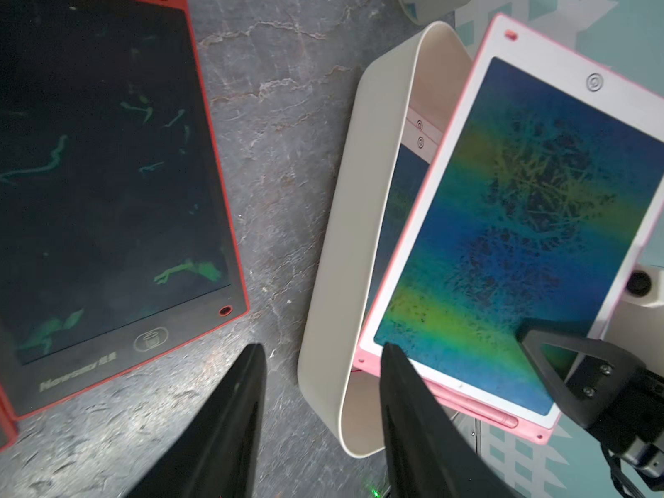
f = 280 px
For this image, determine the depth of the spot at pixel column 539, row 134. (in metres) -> It's about 0.23 metres away.
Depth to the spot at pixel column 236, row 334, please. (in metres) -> The camera is 0.22 metres from the spot at pixel column 236, row 334.
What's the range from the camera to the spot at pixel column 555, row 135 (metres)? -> Roughly 0.23 metres from the viewpoint.
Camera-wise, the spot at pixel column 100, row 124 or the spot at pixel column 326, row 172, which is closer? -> Closer: the spot at pixel column 100, row 124
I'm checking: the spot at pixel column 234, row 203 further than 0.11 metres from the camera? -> Yes.
